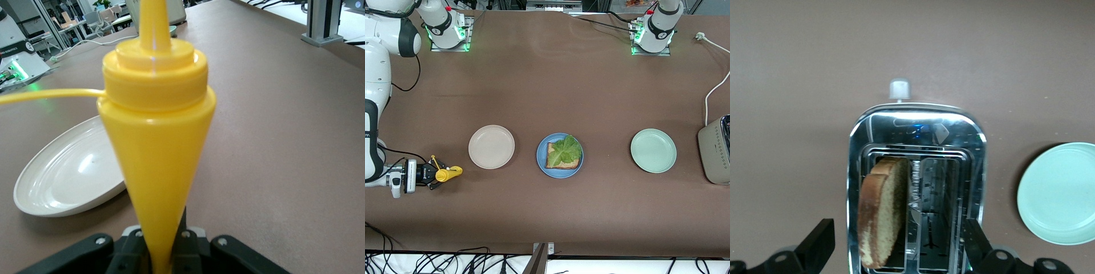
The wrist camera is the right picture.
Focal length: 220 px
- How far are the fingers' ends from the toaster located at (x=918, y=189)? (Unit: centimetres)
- 7.5 centimetres.
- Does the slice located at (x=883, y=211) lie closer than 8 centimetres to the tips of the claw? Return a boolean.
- True
